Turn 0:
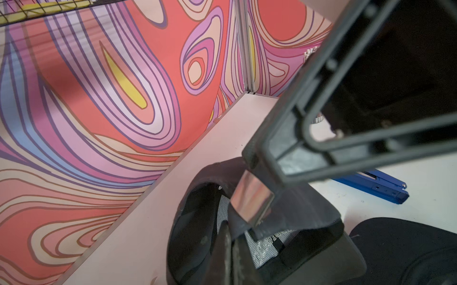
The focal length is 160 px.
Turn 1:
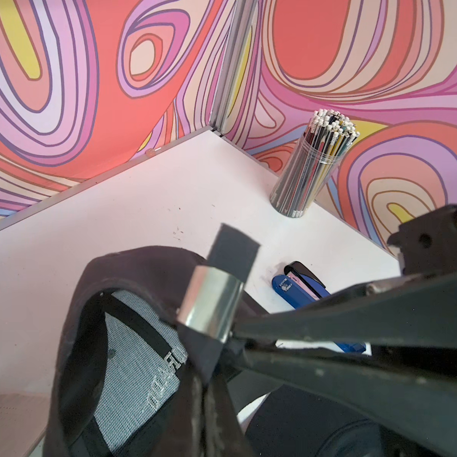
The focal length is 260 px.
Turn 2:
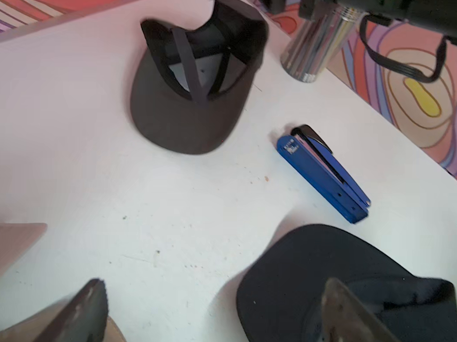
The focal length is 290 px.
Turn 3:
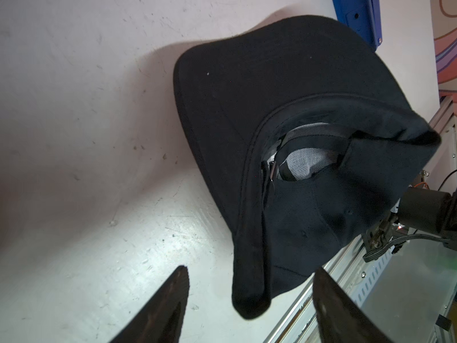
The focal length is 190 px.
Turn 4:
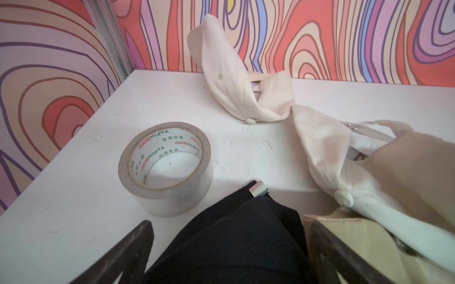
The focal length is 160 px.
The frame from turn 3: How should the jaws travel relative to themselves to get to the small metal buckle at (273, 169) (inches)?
0.8 inches to the right, 0.7 inches up, 2.9 inches forward.
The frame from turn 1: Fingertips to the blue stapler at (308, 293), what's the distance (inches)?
Approximately 14.2 inches.
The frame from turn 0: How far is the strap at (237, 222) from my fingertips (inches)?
Approximately 0.7 inches.
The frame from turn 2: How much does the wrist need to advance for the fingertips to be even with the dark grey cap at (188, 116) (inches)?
Approximately 12.4 inches.
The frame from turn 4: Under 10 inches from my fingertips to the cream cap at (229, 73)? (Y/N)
Y.
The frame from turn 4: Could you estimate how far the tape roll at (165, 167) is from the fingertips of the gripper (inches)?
Approximately 5.8 inches.
